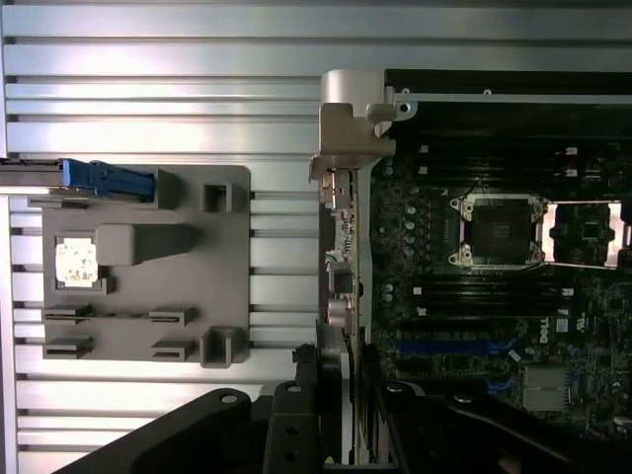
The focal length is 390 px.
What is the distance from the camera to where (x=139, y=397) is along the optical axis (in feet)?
1.382

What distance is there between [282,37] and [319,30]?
0.038 meters

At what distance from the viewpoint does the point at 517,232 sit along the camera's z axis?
1.259 ft

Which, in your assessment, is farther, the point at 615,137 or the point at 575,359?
the point at 575,359

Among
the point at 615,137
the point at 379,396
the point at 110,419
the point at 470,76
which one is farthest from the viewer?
the point at 110,419

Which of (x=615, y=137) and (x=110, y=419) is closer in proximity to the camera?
(x=615, y=137)

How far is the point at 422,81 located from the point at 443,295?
0.738 ft

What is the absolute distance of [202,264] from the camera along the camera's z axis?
40.7 cm

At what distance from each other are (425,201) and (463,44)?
0.168m

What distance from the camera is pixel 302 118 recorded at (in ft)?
1.321

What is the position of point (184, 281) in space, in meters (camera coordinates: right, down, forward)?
(-0.137, 0.042, 0.408)

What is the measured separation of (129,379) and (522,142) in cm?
47.7

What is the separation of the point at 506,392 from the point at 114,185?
0.414 meters

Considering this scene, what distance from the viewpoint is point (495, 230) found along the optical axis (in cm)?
38.4

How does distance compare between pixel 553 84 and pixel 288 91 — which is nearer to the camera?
pixel 553 84

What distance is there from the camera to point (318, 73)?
1.312ft

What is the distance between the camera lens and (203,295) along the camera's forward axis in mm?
408

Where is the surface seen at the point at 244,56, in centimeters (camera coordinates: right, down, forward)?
(-7.3, -19.2, 40.1)

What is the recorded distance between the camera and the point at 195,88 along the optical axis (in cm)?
40.4

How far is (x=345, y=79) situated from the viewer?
0.771 feet

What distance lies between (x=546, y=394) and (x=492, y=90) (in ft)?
1.045

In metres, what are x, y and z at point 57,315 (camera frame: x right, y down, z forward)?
(-0.256, 0.073, 0.383)

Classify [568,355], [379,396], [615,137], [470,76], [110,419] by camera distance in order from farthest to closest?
[110,419]
[568,355]
[615,137]
[470,76]
[379,396]
